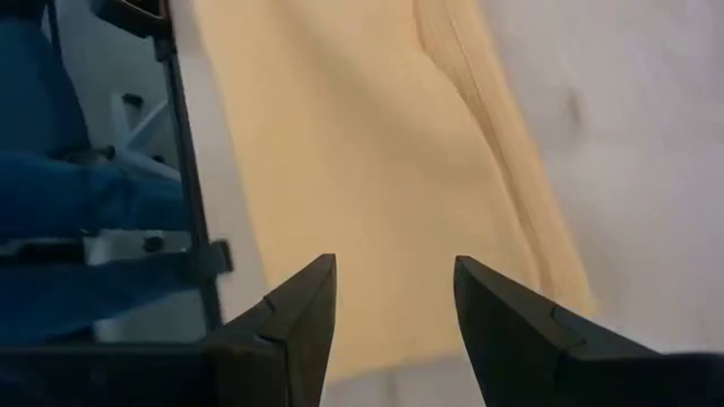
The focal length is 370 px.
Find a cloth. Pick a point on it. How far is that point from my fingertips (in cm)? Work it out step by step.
Where the fingertips would meet: at (398, 267), depth: about 10.9 cm
Cloth: at (393, 273), depth: about 22.4 cm
Forward = object depth - fingertip depth = 22.4 - 10.9 = 11.5 cm
Right of the fingertips: about 0.8 cm
Down from the fingertips: about 2.3 cm
Distance = sqrt(forward^2 + right^2 + down^2) = sqrt(11.5^2 + 0.8^2 + 2.3^2) = 11.8 cm
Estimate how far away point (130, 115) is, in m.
1.49
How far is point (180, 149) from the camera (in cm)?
30.0
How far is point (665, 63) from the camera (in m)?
0.17
